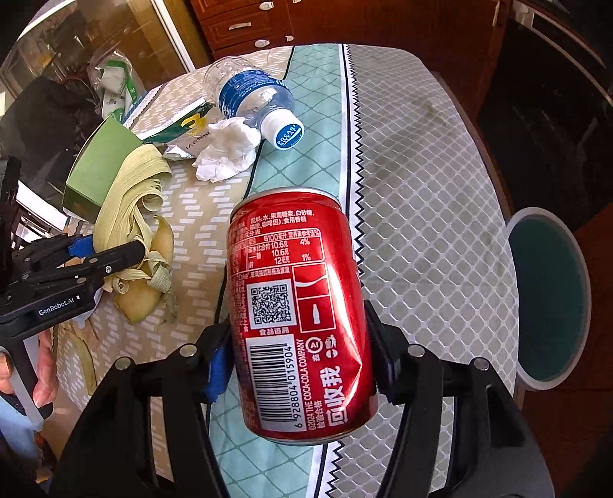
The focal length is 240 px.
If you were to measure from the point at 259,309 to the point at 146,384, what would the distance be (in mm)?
51

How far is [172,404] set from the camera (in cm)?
4.8

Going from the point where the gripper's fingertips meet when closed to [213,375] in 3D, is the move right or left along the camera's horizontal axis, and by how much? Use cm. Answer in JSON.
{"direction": "left", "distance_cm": 3.1}

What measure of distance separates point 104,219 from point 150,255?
0.178 feet

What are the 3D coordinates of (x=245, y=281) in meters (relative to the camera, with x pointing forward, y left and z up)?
(0.079, 0.020, -0.012)

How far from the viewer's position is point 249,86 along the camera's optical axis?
6.33 inches

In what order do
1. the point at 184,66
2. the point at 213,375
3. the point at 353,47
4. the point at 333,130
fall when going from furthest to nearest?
the point at 184,66 → the point at 353,47 → the point at 333,130 → the point at 213,375

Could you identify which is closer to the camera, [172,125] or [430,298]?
[430,298]

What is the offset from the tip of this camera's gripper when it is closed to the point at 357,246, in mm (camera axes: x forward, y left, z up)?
(28, -36, 37)

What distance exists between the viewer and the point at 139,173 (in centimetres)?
16.3

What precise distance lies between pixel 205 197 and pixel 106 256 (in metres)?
0.103

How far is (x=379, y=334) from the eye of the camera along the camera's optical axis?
0.263 ft

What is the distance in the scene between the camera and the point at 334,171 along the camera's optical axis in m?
0.183

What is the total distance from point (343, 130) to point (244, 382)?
0.694 ft

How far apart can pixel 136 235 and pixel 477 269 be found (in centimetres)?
26.2

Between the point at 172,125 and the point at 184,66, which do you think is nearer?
the point at 172,125

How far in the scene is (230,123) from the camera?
0.521 ft

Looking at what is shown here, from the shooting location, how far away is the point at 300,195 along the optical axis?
8.7 cm

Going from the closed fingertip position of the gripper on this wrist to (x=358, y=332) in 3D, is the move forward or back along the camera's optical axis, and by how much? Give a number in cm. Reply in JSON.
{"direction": "back", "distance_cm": 5.5}

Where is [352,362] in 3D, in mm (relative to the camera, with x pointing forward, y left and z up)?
(68, -16, -37)

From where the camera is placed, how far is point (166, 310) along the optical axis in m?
0.158

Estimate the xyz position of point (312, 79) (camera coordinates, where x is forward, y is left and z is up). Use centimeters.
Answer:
(24.5, -1.2, 21.3)

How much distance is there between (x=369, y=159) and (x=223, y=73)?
6.96 inches

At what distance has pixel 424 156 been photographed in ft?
0.569

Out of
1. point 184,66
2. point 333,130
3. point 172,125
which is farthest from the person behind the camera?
point 184,66

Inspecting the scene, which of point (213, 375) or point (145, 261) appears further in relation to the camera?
point (145, 261)

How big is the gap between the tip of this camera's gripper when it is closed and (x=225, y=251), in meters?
0.080
